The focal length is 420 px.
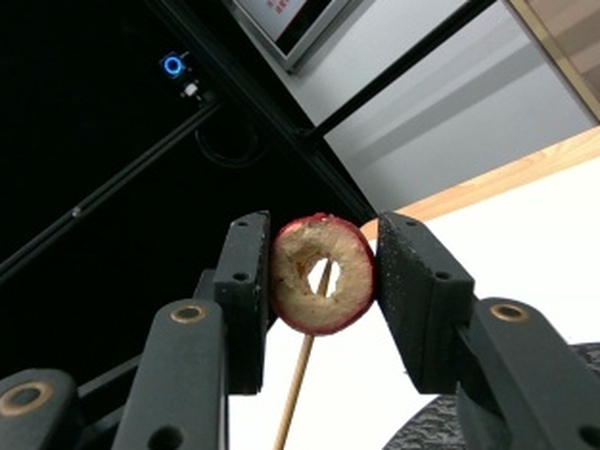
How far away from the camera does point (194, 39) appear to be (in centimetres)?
137.3

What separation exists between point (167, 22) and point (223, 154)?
1.540 feet

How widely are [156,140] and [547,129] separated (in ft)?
4.130

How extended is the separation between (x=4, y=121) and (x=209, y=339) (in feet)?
4.423

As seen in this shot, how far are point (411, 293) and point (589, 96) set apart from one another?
4.887ft

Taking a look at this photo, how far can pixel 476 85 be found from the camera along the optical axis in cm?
138.0

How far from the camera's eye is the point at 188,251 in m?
1.327

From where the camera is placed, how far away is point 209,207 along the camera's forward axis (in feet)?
4.597

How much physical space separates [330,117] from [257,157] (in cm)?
31.2

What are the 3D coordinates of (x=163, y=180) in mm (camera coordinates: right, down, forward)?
(-439, -142, 1330)

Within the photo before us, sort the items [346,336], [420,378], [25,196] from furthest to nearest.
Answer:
[25,196], [346,336], [420,378]

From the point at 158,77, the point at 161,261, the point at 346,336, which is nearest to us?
the point at 346,336

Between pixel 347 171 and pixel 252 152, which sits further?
pixel 347 171

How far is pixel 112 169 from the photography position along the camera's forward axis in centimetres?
124.4

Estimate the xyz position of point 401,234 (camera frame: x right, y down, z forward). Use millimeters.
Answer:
(22, 2, 93)

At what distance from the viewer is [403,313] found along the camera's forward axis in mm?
87

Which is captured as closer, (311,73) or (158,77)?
(158,77)

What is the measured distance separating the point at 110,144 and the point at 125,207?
0.205 metres

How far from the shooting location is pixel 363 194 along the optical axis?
1.712 m

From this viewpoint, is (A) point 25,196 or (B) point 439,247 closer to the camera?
(B) point 439,247

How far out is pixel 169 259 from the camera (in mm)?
1287

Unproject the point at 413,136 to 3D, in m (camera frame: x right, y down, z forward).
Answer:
(0.432, -0.338, 1.602)

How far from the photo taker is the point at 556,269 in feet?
0.856
